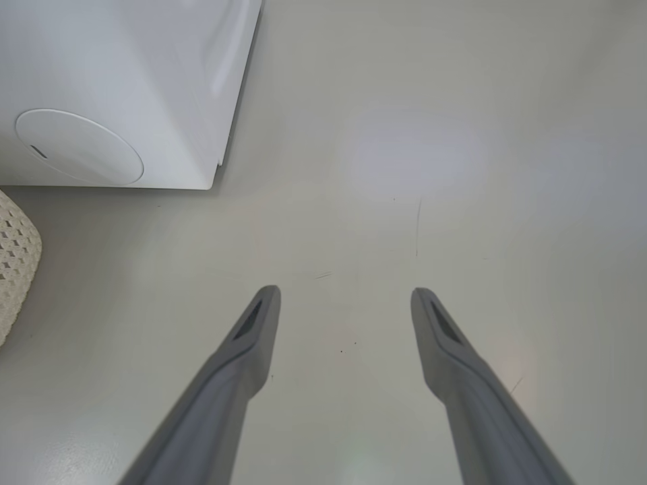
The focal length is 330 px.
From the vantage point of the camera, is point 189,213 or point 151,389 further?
point 189,213

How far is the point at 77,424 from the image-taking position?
0.895ft

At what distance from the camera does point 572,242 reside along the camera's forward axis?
324 mm

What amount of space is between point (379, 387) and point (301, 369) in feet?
0.220

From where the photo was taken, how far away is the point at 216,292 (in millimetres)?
319

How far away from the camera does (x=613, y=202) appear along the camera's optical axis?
1.130 feet

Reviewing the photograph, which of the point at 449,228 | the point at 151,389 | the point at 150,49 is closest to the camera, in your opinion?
the point at 150,49

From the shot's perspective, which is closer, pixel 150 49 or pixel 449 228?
pixel 150 49

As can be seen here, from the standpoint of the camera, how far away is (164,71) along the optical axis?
0.817ft

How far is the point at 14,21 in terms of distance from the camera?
0.648 feet

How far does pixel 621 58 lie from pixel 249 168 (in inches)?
22.26

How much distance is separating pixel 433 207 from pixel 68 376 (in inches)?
15.08

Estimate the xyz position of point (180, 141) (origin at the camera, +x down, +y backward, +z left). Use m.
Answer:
(-0.089, -0.290, 0.125)

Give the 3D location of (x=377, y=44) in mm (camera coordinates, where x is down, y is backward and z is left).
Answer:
(-295, -482, -80)

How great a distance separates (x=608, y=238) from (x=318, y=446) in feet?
1.140

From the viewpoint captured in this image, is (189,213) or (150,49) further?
(189,213)

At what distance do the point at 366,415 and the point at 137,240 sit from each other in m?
0.284

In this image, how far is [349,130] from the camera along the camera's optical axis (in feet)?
1.332

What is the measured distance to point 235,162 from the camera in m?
0.389

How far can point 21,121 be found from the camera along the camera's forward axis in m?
0.273

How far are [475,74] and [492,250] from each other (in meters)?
0.274

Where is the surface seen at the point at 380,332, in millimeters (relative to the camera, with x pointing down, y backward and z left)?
(81, -294, -51)

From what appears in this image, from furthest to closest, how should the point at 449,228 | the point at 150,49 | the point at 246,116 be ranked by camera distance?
the point at 246,116, the point at 449,228, the point at 150,49
